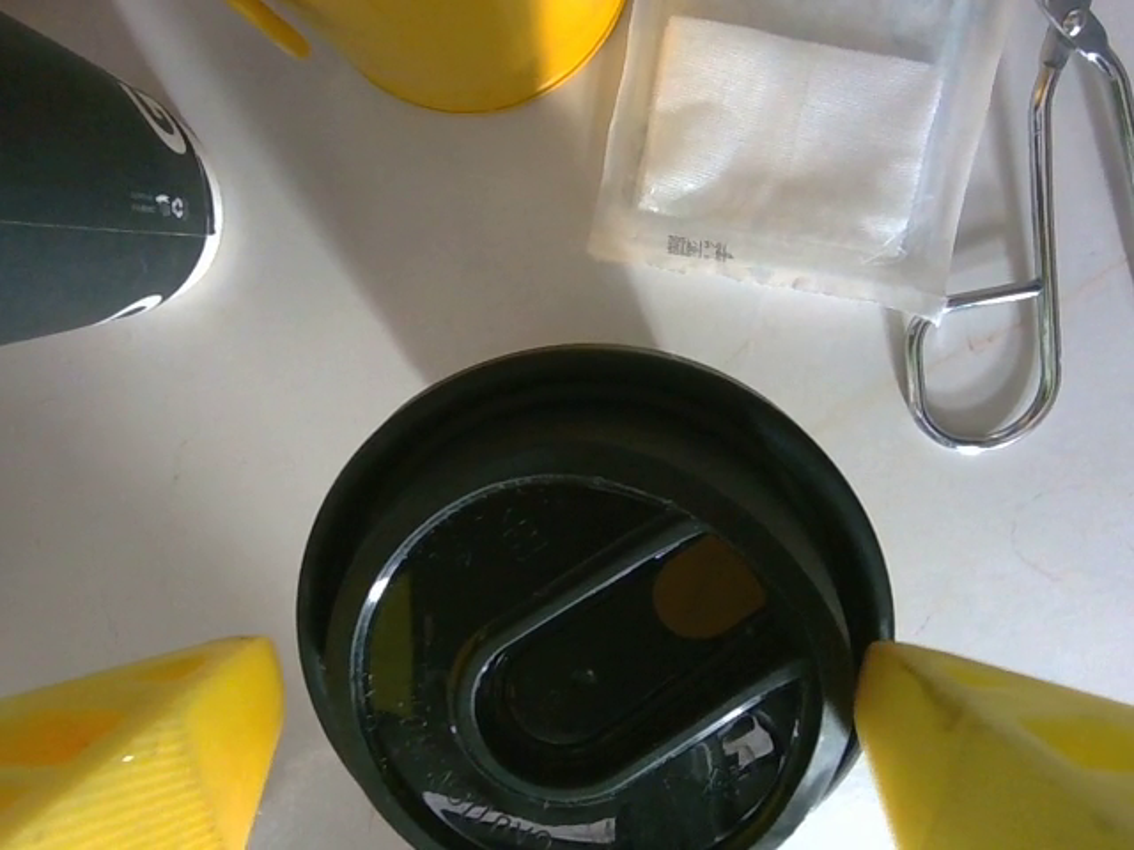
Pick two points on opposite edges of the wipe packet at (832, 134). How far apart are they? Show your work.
Physical size ≈ 9.6 cm
Edge pixels: (616, 96), (974, 160)
Apparent size = √((974 − 616)² + (160 − 96)²) = 364 px
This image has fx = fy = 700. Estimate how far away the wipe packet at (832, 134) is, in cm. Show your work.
Depth = focal length × physical size ÷ apparent size = 700 × 9.6 ÷ 364 = 18.5 cm
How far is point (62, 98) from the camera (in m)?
0.14
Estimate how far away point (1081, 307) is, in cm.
19.1
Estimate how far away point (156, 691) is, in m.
0.07
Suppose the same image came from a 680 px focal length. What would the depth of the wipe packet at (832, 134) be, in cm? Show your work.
Depth = focal length × physical size ÷ apparent size = 680 × 9.6 ÷ 364 = 17.9 cm
